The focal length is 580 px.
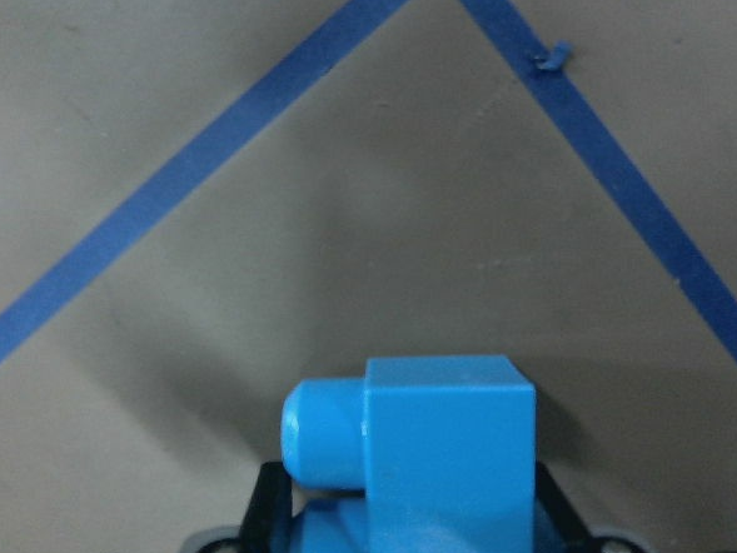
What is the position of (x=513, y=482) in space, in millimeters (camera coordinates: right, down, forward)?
(32, 46, 129)

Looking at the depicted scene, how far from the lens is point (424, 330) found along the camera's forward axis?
6.55 inches

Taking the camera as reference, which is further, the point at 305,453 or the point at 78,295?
the point at 78,295

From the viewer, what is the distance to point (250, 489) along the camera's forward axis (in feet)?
0.573

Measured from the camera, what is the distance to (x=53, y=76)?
0.159 meters

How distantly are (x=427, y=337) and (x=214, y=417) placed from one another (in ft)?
0.221

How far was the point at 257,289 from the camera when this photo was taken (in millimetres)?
166

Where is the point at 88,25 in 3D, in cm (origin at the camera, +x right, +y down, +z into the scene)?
(-7.6, -6.8, 15.7)

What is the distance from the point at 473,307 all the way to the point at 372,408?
51 mm

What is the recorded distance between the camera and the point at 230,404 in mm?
171

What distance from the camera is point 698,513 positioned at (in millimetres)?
172

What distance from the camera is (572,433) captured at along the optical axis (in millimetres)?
170

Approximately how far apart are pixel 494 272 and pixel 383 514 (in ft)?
0.237

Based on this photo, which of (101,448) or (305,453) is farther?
(101,448)

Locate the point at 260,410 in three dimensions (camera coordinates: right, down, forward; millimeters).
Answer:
(-32, 40, 171)

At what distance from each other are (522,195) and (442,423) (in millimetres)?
69

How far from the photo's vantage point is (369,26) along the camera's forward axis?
15.6 centimetres

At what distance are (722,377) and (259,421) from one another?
135 millimetres

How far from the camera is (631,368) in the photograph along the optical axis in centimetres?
16.7

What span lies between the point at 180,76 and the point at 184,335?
73 millimetres

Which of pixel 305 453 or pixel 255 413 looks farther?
pixel 255 413
